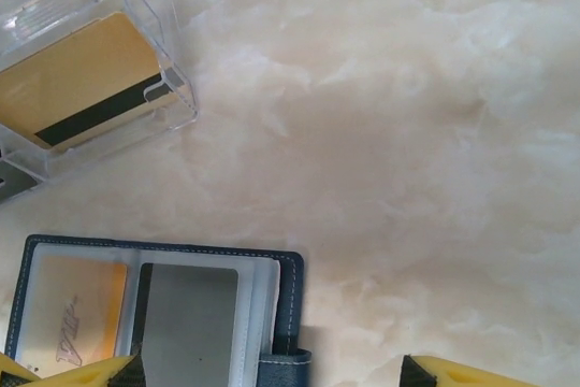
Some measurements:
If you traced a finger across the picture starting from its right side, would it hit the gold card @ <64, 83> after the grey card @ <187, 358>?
yes
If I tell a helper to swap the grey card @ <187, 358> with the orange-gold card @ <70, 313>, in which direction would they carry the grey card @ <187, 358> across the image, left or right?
left
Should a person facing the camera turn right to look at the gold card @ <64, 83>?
yes
